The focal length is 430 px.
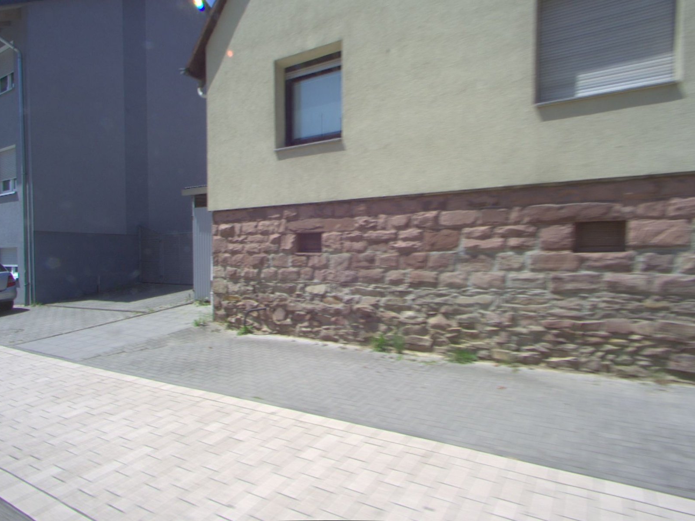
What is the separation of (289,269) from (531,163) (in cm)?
374

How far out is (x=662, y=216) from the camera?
442 cm

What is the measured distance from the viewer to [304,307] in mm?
6606

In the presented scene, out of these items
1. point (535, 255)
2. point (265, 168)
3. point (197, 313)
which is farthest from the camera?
point (197, 313)

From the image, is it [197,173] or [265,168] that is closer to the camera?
[265,168]

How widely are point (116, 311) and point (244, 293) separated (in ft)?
12.0

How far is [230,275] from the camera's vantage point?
743 centimetres

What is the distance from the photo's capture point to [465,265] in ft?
17.9

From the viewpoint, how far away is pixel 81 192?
1214cm

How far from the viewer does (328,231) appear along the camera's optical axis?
21.1 feet

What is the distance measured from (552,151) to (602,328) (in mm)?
1928

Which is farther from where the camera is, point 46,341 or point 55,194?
point 55,194

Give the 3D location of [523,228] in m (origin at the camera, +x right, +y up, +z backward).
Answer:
(2.03, 0.36, -5.05)

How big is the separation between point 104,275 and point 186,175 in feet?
15.0

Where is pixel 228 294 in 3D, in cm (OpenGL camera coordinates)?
(-213, -58, -750)

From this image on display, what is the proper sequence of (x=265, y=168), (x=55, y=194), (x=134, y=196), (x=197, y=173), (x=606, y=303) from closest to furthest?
(x=606, y=303) → (x=265, y=168) → (x=55, y=194) → (x=134, y=196) → (x=197, y=173)

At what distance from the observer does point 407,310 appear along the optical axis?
230 inches

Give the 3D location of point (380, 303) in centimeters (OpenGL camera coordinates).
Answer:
(46, -58, -603)

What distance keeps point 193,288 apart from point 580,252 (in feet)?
32.0

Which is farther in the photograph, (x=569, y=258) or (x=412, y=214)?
(x=412, y=214)

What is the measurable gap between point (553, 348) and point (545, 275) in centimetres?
80

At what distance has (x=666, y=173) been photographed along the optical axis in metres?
4.35

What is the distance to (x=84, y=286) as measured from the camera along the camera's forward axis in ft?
40.1
